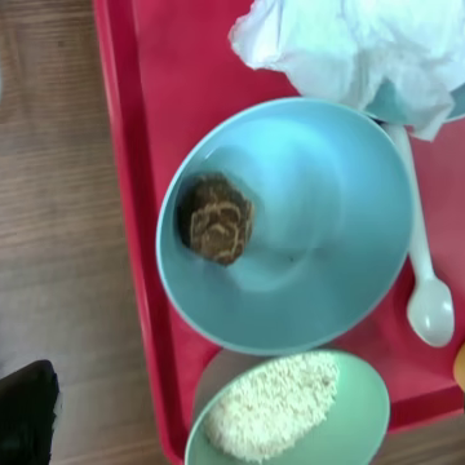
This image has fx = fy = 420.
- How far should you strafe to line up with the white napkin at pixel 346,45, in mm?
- right: 36mm
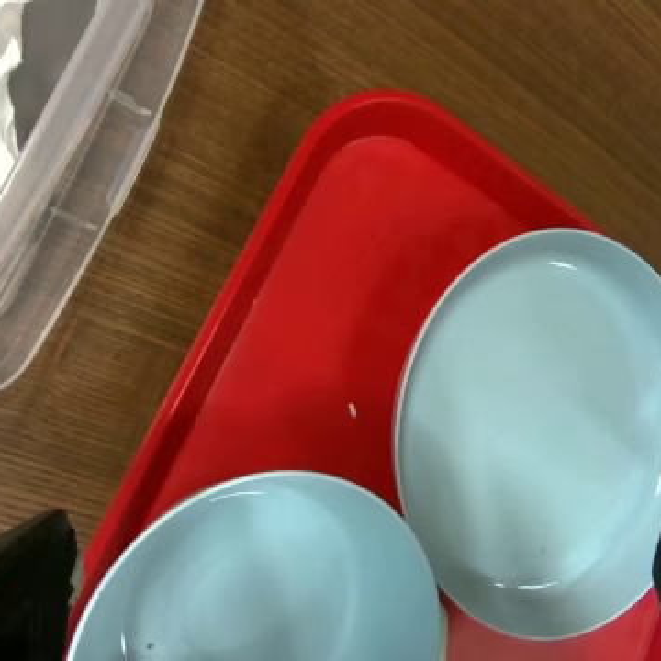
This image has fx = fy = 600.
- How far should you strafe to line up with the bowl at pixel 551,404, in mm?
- right: 89mm
